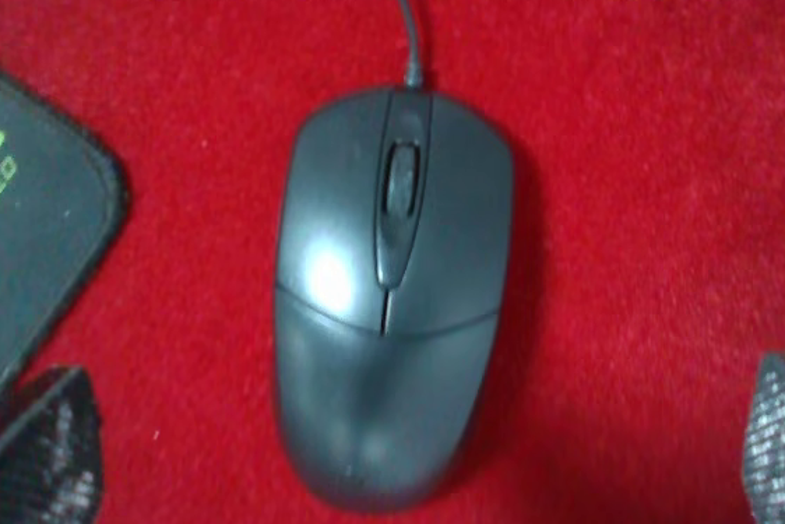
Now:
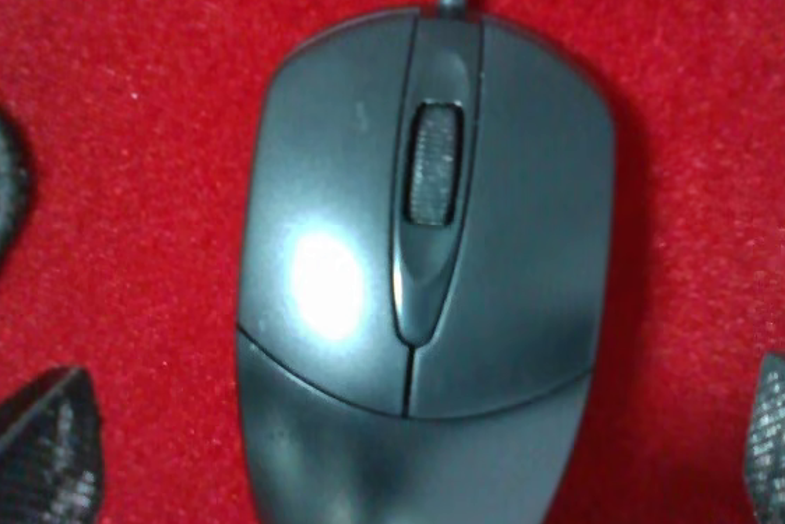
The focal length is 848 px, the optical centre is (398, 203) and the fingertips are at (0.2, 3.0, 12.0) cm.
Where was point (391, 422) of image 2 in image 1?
[373, 340]
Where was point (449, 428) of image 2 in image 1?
[409, 344]
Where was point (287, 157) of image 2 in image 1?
[309, 176]
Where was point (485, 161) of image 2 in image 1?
[433, 177]
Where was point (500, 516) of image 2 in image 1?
[441, 407]
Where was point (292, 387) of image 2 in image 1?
[310, 318]
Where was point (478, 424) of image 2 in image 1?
[428, 340]
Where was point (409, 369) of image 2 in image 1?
[385, 304]
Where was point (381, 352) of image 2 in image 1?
[367, 292]
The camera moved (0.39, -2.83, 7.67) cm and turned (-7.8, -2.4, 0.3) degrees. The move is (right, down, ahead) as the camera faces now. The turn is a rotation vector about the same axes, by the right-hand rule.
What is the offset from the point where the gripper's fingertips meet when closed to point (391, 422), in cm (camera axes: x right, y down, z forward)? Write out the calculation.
Same point in image 1: (373, 340)
Lens distortion: small
Without the rotation = (373, 340) rotated by (7.8, 2.4, -0.3) degrees = (409, 223)
Parallax in y = 223 − 422 = -199 px
Pixels from centre = 223 − 203 = 20 px
Depth = (focal length × move down − pixels from centre × move ahead) ÷ parallax = (848 × (-2.83) − 20 × 7.67) ÷ (-199) = (-2399.84 − 153.4) ÷ (-199) = -2553.24 ÷ (-199) = 12.8 cm
Right of the camera = (x − centre x) × depth ÷ focal length = (391 − 398) × 12.8 ÷ 848 = -0.1 cm
Down from the camera = (y − centre y) × depth ÷ focal length = (422 − 203) × 12.8 ÷ 848 = 3.3 cm
Offset = (right, down, depth) − fingertips = (-0.1, 3.3, 12.8) − (0.2, 3.0, 12.0) = (-0.3, 0.3, 0.8) cm
Between the fingers? maybe
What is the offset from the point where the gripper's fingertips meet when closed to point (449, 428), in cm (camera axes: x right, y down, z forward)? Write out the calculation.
Same point in image 1: (409, 344)
Lens distortion: small
Without the rotation = (409, 344) rotated by (7.8, 2.4, -0.3) degrees = (445, 227)
Parallax in y = 227 − 428 = -201 px
Pixels from centre = 227 − 203 = 24 px
Depth = (focal length × move down − pixels from centre × move ahead) ÷ parallax = (848 × (-2.83) − 24 × 7.67) ÷ (-201) = (-2399.84 − 184.08) ÷ (-201) = -2583.92 ÷ (-201) = 12.9 cm
Right of the camera = (x − centre x) × depth ÷ focal length = (449 − 398) × 12.9 ÷ 848 = 0.8 cm
Down from the camera = (y − centre y) × depth ÷ focal length = (428 − 203) × 12.9 ÷ 848 = 3.4 cm
Offset = (right, down, depth) − fingertips = (0.8, 3.4, 12.9) − (0.2, 3.0, 12.0) = (0.6, 0.4, 0.9) cm
Between the fingers? maybe
